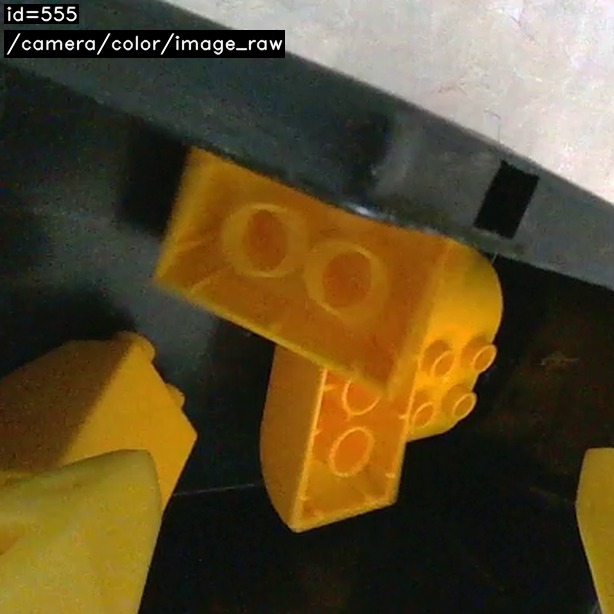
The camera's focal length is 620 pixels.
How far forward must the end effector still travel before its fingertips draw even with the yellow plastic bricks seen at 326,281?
2.6 centimetres

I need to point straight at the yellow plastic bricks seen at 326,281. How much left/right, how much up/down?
Left by 0.7 centimetres, then up by 2.0 centimetres

